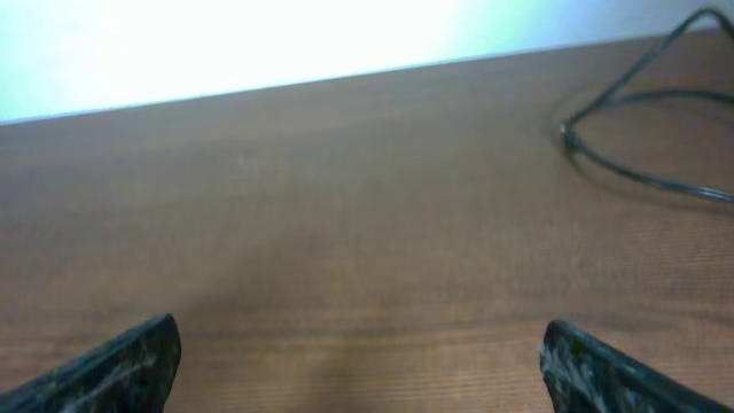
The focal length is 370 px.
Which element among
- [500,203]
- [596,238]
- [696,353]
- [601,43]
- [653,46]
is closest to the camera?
[696,353]

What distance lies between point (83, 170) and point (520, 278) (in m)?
0.480

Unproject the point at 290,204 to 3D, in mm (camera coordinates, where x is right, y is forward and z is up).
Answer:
(-65, 332, 0)

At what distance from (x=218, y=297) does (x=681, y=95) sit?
1.596 ft

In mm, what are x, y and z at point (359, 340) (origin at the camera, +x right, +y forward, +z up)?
(-3, 226, -82)

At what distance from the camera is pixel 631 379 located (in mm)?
66

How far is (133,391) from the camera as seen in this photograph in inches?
3.05

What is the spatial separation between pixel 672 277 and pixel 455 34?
39.7 centimetres

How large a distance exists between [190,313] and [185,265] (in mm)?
50

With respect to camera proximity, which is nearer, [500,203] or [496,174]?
[500,203]

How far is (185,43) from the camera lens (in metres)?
0.507

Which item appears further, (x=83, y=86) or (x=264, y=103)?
(x=83, y=86)

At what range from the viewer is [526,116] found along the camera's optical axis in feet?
1.291

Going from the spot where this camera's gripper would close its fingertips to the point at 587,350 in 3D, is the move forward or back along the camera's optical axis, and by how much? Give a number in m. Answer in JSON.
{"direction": "back", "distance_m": 0.017}

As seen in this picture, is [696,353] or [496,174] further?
[496,174]

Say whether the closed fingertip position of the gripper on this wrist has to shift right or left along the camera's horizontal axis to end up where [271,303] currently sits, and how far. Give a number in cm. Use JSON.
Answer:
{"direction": "left", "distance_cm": 6.3}

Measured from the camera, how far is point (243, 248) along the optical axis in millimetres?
299

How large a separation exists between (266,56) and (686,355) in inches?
20.93

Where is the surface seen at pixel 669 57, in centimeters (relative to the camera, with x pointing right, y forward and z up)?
(37.5, 45.4, 18.1)

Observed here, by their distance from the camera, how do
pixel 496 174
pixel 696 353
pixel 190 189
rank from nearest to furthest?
pixel 696 353, pixel 496 174, pixel 190 189

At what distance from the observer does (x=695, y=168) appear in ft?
0.986

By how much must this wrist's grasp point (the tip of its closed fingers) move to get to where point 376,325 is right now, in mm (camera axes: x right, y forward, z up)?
(8, 137, -40)

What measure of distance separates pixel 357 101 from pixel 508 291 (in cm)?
31.6

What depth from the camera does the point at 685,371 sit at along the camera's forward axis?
19.0 cm

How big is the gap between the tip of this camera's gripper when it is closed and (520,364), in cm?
14.8

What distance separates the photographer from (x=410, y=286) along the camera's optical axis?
25.1 cm

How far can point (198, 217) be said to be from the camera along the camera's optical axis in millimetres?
337
